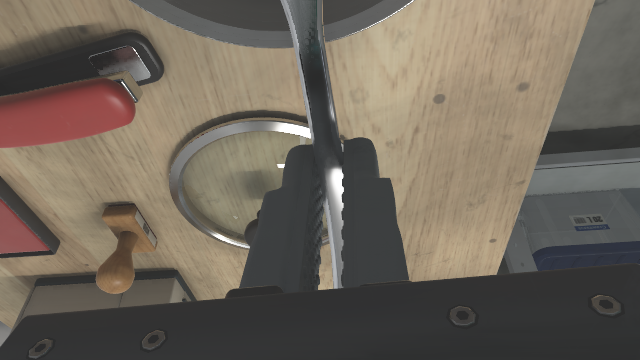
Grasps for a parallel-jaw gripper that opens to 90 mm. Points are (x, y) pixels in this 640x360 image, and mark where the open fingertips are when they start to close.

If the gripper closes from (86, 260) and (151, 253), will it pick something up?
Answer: Yes

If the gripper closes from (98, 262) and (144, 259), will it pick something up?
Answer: Yes

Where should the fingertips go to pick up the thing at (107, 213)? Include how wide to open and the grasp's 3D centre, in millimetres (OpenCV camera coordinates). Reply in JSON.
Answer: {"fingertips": [[96, 263], [147, 259]], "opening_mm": 49, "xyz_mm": [-182, 75, 414]}

